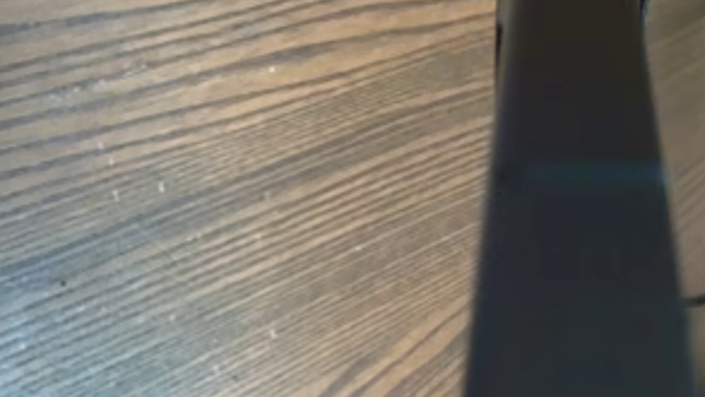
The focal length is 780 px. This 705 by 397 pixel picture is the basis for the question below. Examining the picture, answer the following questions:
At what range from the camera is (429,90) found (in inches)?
11.66

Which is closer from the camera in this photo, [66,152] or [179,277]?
[66,152]

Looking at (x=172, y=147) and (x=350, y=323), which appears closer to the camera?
(x=172, y=147)

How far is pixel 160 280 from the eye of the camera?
10.04 inches

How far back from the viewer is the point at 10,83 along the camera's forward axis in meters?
0.217

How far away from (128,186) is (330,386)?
115 mm

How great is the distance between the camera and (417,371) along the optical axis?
33.4cm

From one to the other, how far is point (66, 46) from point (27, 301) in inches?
2.78

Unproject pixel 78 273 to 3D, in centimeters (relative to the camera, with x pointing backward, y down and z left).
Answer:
(-24.1, 2.1, 7.6)

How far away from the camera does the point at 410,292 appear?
1.048 feet

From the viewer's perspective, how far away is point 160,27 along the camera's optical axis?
0.234 m

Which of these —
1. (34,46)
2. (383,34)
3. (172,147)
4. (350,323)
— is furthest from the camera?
(350,323)

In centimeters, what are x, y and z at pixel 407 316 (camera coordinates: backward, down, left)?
(-32.2, 4.8, -2.4)

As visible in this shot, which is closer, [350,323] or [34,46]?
[34,46]

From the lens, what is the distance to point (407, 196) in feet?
0.997

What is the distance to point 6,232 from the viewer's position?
0.226m

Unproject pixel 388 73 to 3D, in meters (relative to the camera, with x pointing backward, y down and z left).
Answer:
(-0.283, -0.045, -0.014)

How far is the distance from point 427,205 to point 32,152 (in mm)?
143

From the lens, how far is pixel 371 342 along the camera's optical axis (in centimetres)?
31.4

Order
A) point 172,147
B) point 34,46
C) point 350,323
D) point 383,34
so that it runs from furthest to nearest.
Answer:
point 350,323, point 383,34, point 172,147, point 34,46

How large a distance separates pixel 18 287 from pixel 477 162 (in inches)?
6.72

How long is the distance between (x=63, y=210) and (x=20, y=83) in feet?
0.119

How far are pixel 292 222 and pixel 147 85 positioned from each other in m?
0.068
